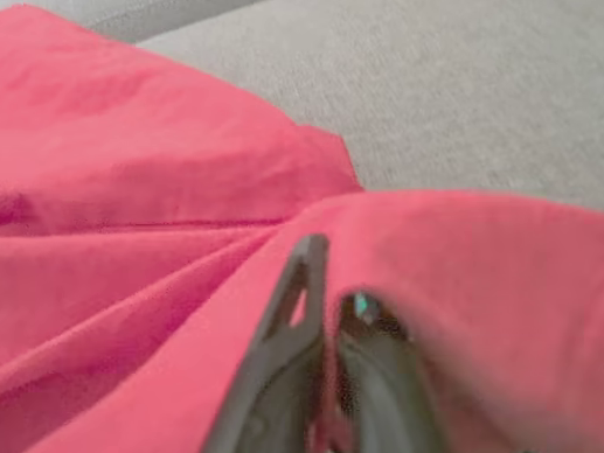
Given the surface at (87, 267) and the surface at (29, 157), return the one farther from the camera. It would be the surface at (29, 157).
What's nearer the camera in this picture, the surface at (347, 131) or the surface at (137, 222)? Going with the surface at (137, 222).
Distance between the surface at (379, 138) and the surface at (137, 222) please Around 10.2 centimeters.
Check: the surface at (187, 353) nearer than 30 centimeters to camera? Yep
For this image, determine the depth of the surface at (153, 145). That's 15.7 centimeters.
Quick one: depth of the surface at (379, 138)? Close to 21.3 centimeters.
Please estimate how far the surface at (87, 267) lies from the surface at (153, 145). I get 3.9 centimeters.
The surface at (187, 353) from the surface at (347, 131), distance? The distance is about 13.0 centimeters.
